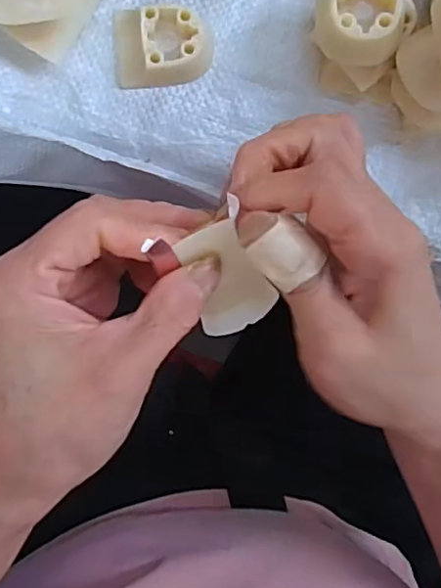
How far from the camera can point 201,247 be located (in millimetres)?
206

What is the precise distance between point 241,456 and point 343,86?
0.24 metres

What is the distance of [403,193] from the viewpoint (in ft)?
0.95

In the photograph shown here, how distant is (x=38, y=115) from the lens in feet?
0.83

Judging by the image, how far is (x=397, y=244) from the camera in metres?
0.19

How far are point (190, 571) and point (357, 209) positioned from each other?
0.607 ft

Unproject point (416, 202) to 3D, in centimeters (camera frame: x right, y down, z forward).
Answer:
(9.8, -4.8, 29.2)

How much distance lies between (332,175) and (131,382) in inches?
3.74

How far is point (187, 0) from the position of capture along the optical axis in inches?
10.34

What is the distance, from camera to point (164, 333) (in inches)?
7.80

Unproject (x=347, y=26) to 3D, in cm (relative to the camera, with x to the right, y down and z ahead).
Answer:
(5.5, -11.6, 23.5)

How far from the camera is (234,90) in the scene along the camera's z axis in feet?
0.88

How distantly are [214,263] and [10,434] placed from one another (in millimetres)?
89

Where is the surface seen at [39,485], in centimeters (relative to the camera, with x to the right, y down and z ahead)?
(-6.1, 6.2, 20.0)

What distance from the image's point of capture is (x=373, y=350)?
19.6cm

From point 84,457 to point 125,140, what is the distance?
143 millimetres

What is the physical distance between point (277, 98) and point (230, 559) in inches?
8.55

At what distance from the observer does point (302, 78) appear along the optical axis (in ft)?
0.91
